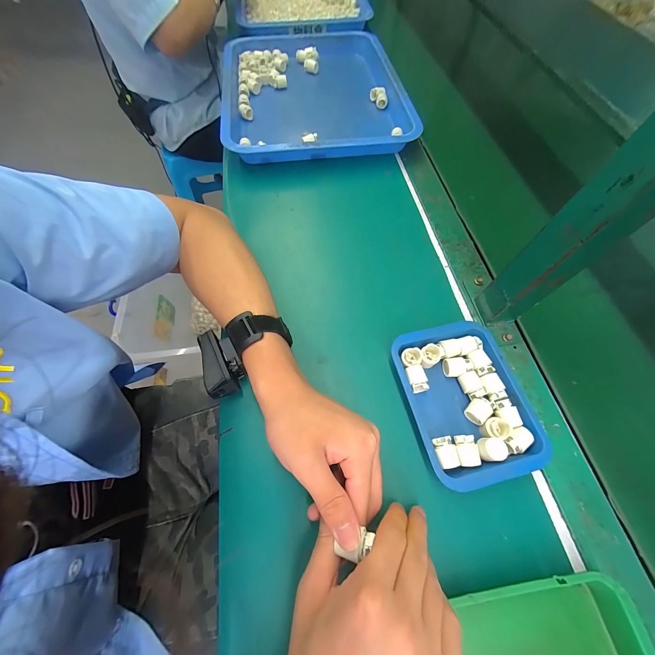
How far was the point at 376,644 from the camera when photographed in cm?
14.7

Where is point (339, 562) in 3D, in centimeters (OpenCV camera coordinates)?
(0.9, 16.8, 19.9)

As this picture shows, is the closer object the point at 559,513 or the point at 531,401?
the point at 559,513

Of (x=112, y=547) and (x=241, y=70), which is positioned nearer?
(x=112, y=547)

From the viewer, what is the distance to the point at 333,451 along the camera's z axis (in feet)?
0.70

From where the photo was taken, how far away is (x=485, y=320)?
34.2 centimetres

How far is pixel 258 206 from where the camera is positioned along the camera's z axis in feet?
1.48

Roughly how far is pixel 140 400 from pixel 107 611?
26.0cm

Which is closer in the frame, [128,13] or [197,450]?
[197,450]

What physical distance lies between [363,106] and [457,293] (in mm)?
433

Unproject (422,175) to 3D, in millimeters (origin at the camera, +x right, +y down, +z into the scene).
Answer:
(161, -260, 474)

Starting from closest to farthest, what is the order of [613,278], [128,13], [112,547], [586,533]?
[586,533], [112,547], [613,278], [128,13]

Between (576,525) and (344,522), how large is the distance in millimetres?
231

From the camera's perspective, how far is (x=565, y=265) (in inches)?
9.48

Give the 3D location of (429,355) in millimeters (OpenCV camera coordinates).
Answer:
(110, 31, 301)

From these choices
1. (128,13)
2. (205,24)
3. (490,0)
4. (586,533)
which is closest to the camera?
(586,533)

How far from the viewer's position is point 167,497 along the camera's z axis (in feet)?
1.29

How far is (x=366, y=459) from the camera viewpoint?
0.21 meters

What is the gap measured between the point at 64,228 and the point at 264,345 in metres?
0.22

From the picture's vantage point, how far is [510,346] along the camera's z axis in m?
0.33

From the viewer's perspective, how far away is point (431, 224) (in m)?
0.42

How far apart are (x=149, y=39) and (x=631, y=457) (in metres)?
0.98

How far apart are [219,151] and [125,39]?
0.983 ft
